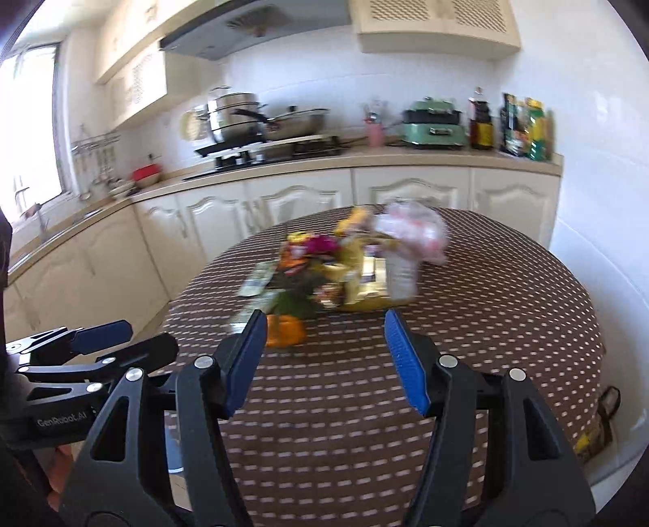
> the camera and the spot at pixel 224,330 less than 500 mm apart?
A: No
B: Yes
B: Yes
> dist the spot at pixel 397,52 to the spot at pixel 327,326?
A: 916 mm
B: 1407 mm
B: 1407 mm
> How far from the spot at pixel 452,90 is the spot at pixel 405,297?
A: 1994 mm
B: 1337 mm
B: 1337 mm
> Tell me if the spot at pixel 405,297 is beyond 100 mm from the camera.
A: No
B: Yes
B: Yes
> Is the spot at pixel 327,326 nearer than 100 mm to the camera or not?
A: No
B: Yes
A: No
